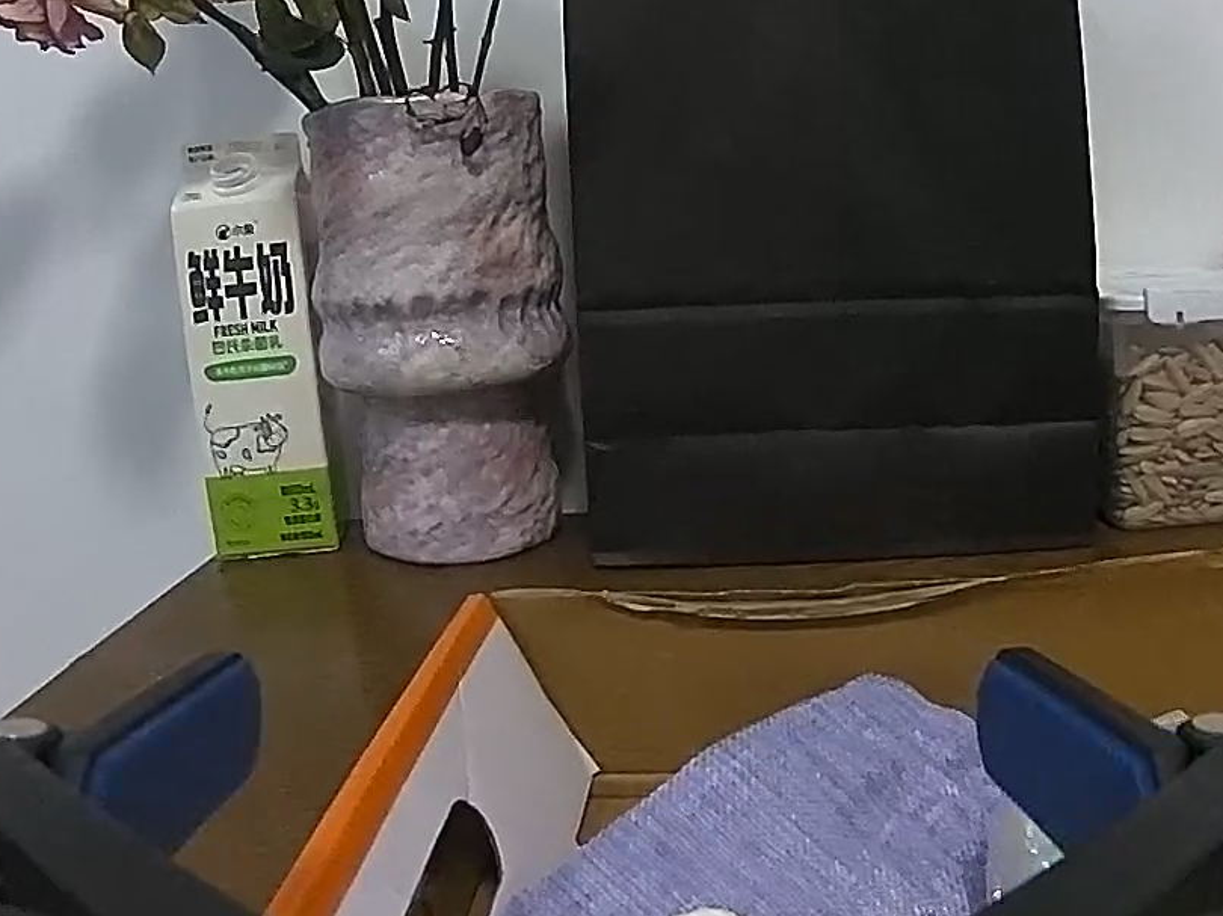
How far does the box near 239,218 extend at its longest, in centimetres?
23.3 cm
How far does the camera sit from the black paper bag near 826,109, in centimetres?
52.7 cm
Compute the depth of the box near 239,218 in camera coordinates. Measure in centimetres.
58.9 cm
